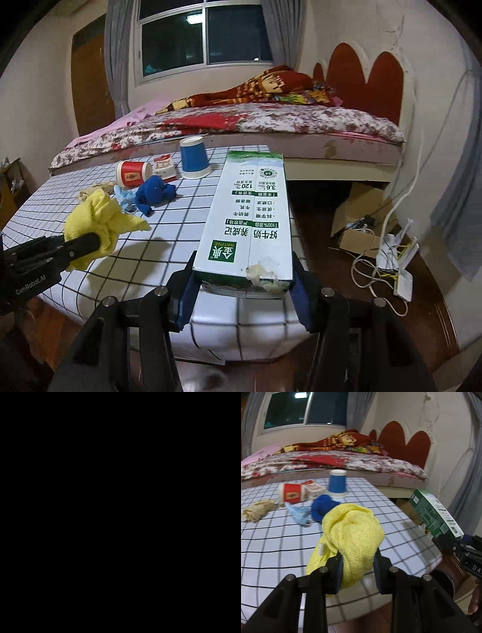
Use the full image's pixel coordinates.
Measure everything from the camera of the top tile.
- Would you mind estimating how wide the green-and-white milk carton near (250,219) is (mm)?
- 50 mm
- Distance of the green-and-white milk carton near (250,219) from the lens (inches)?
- 4.3 in
